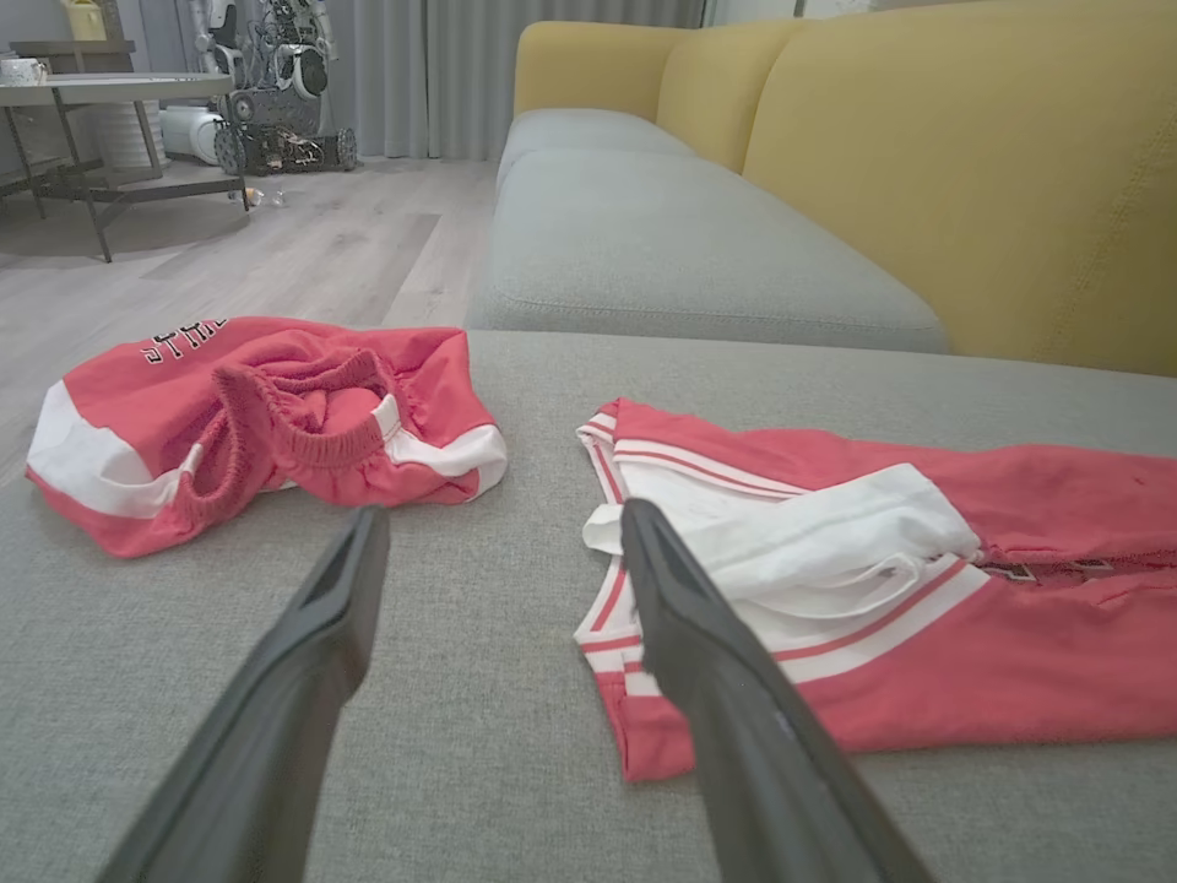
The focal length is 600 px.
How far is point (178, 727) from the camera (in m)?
0.208
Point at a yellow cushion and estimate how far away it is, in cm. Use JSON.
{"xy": [1032, 145], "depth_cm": 62.0}
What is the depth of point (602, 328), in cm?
67.1
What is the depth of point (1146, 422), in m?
0.392
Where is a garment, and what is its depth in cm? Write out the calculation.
Position in the image: (221, 412)
Edges: (28, 461), (472, 388)
Size in the image = √((472 - 28)² + (461 - 388)²) = 450 px
True size ≈ 22.3 cm
Distance from the camera = focal length × true size / size in the image = 600 × 22.3 / 450 = 29.7 cm
